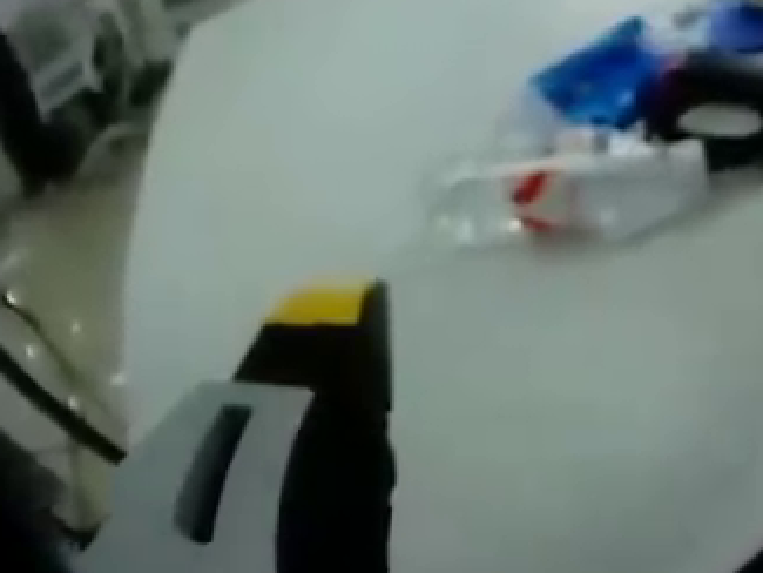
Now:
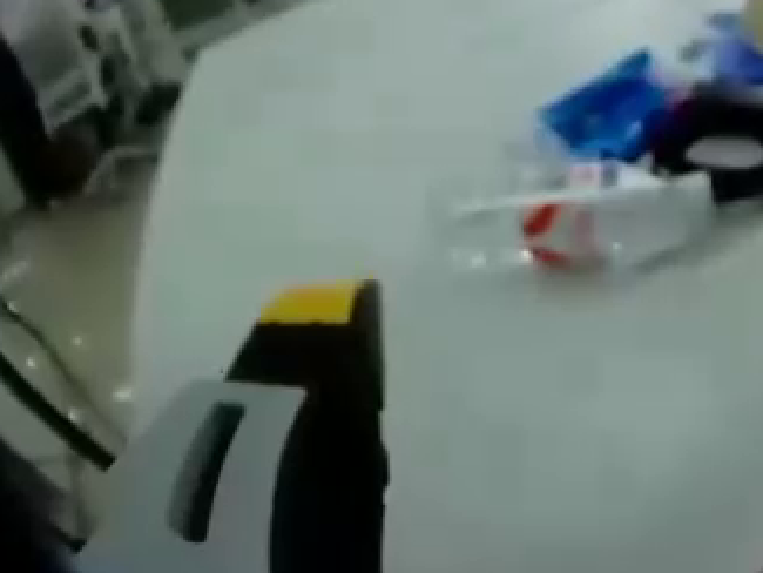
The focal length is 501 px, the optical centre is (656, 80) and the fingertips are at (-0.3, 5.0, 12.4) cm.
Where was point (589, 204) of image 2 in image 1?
[581, 172]
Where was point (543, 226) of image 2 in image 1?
[534, 195]
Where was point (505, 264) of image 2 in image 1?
[496, 234]
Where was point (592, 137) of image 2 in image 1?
[583, 104]
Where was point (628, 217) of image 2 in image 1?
[620, 186]
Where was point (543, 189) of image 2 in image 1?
[533, 157]
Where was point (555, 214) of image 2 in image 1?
[546, 183]
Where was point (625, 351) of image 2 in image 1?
[619, 323]
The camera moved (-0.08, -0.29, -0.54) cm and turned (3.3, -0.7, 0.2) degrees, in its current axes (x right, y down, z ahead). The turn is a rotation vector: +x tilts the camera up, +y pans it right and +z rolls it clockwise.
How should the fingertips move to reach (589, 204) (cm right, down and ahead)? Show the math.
Match in image 1: (581, 172)
Lens distortion: small
With the camera's turn undone = (581, 172) rotated by (-3.3, 0.7, -0.2) degrees = (587, 202)
Parallax in x = 587 − 589 = -2 px, too small to triangulate
Depth ≈ 27.8 cm
Right of the camera ≈ -3.8 cm
Down from the camera ≈ 7.1 cm
Offset = (right, down, depth) − fingertips = (-3.8, 7.1, 27.8) − (-0.3, 5.0, 12.4) = (-3.5, 2.1, 15.4) cm
Between the fingers? no
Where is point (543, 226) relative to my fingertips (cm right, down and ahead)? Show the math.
Match in image 1: (534, 195)
Lens distortion: small
With the camera's turn undone = (534, 195) rotated by (-3.3, 0.7, -0.2) degrees = (539, 226)
Parallax in x = 539 − 543 = -4 px, too small to triangulate
Depth ≈ 27.3 cm
Right of the camera ≈ -6.5 cm
Down from the camera ≈ 8.4 cm
Offset = (right, down, depth) − fingertips = (-6.5, 8.4, 27.3) − (-0.3, 5.0, 12.4) = (-6.2, 3.4, 14.9) cm
Between the fingers? no
